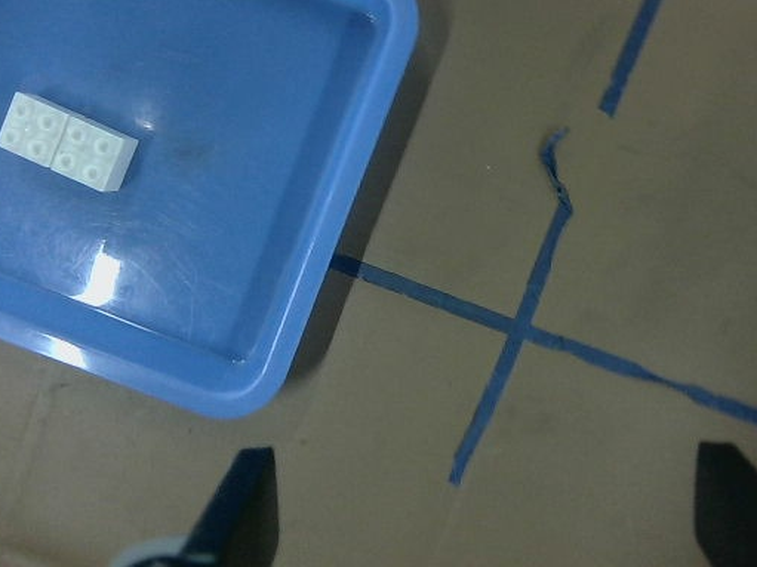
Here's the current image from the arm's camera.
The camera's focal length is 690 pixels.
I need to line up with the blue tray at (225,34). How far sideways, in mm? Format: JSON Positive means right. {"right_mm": -129}
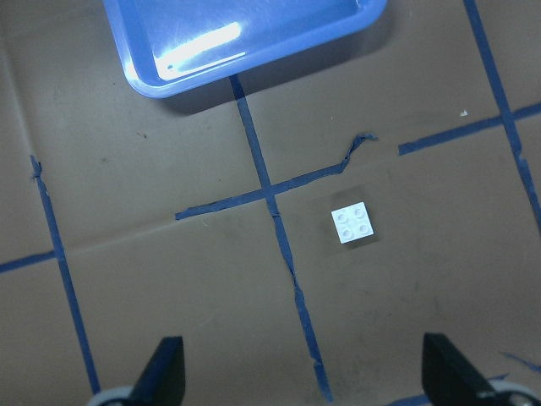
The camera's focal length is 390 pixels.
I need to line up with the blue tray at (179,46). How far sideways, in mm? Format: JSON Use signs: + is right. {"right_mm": -110}
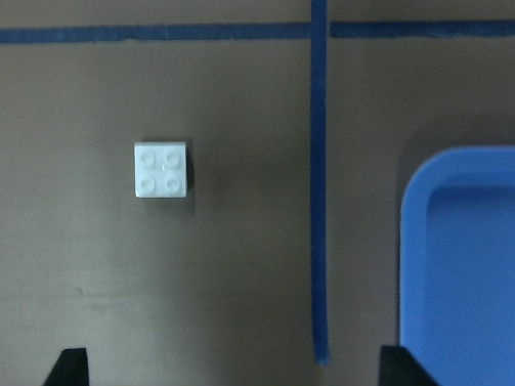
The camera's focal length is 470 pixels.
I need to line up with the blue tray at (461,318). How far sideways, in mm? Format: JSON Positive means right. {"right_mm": 160}
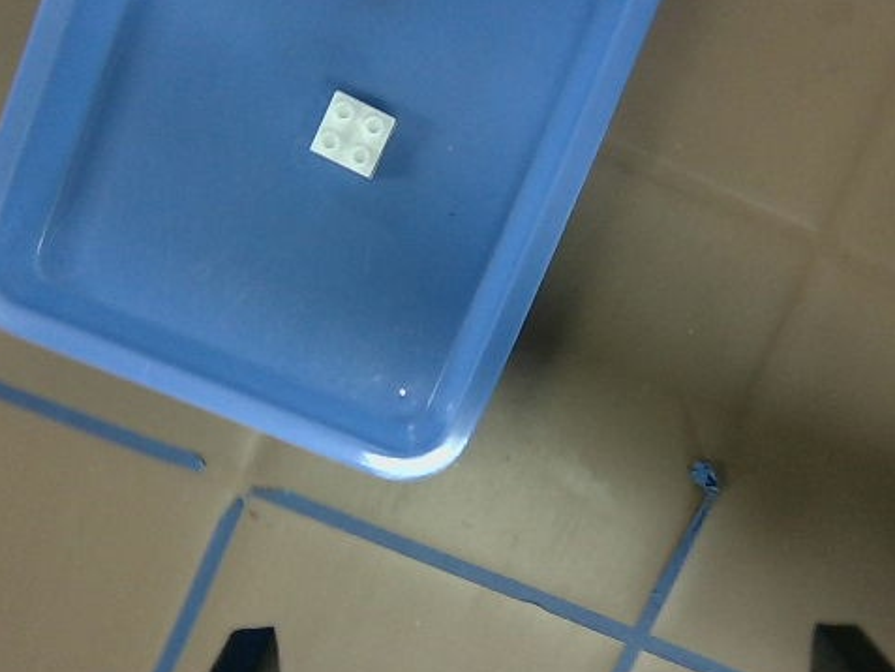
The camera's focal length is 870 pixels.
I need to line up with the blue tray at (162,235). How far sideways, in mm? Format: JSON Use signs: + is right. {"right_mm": -179}
